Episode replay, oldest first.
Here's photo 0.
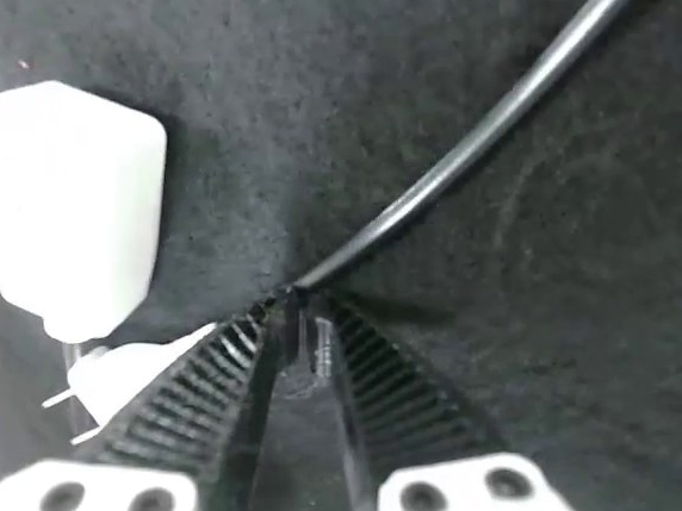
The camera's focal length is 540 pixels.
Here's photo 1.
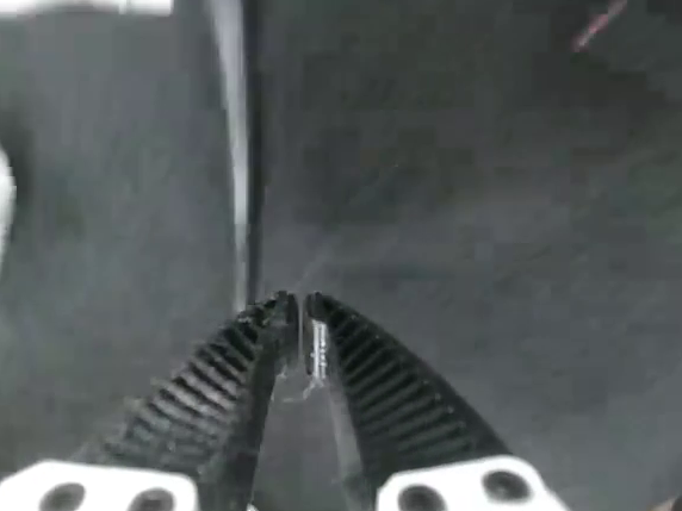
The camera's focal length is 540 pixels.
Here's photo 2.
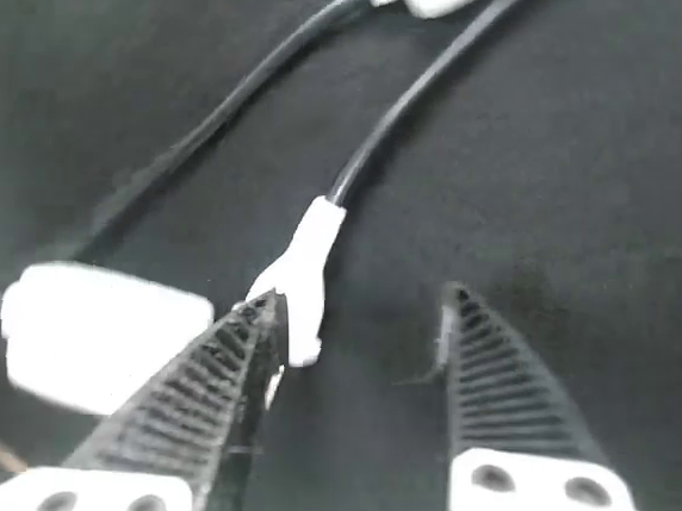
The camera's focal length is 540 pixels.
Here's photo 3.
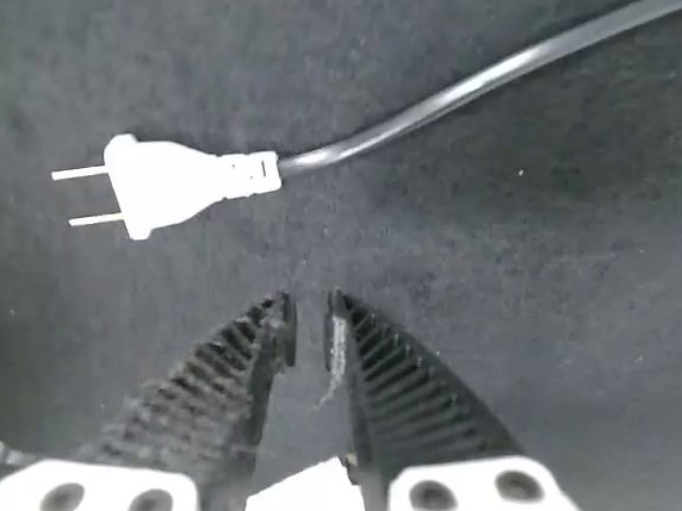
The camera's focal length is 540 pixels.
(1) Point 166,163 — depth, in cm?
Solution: 12.9
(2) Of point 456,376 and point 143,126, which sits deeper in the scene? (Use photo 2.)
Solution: point 143,126
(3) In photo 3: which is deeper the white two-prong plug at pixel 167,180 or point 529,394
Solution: point 529,394
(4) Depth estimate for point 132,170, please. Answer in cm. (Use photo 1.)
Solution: 11.9
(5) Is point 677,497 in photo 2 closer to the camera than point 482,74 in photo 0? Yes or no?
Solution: no
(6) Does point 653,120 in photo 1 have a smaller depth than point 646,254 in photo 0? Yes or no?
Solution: no
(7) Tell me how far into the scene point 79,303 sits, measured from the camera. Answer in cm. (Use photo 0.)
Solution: 11.7
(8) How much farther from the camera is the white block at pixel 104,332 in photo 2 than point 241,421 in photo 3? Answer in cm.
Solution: 6.1
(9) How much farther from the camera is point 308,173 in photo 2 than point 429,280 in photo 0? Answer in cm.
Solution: 3.8
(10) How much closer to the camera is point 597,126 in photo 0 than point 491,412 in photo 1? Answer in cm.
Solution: 9.1
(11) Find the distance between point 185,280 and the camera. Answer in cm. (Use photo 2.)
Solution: 15.7
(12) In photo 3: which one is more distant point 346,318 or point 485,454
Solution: point 346,318
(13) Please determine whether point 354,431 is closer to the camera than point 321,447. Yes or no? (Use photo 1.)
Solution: yes
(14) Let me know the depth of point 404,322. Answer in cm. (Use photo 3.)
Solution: 16.8
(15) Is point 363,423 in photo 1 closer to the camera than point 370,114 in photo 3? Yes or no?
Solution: yes
